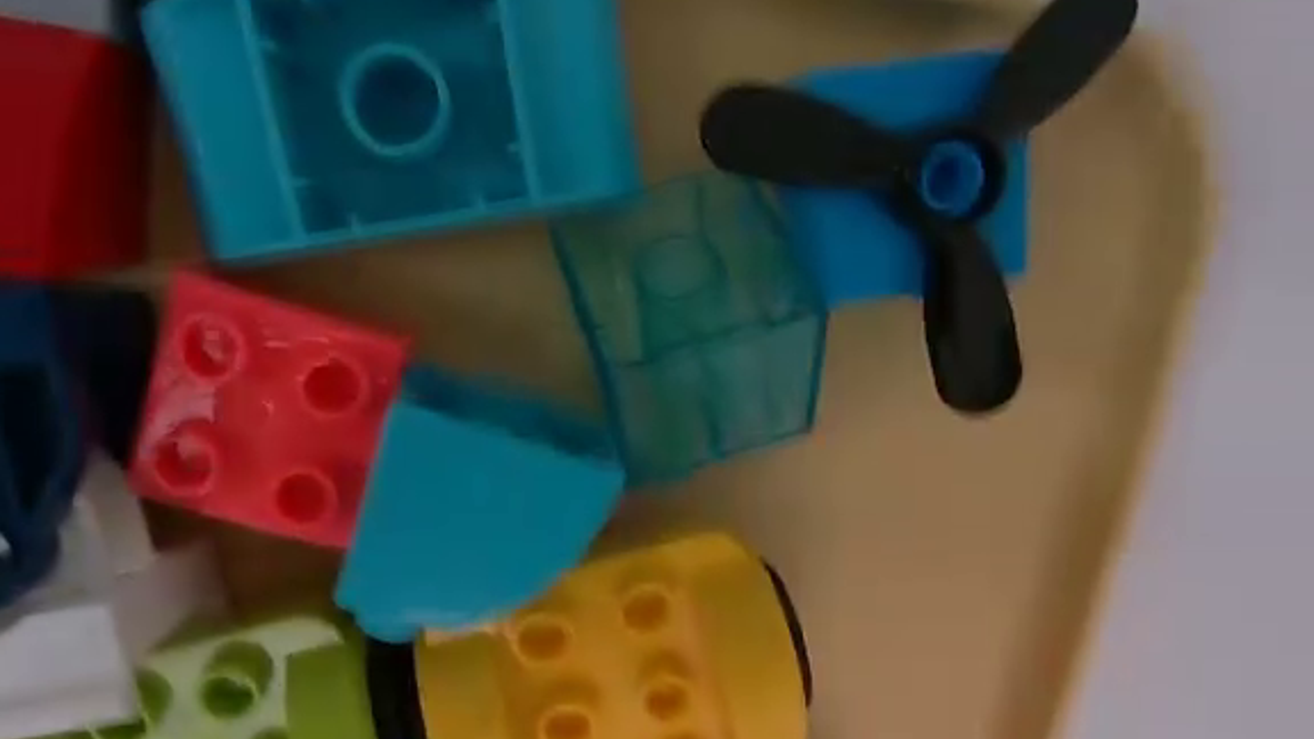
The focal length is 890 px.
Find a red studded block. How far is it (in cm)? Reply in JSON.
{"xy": [272, 395], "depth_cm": 12.6}
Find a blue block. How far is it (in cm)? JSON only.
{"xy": [359, 101], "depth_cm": 11.6}
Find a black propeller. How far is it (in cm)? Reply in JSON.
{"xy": [769, 133], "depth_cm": 12.1}
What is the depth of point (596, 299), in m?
0.13
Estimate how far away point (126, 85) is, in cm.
12.0
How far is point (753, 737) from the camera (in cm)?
14.6
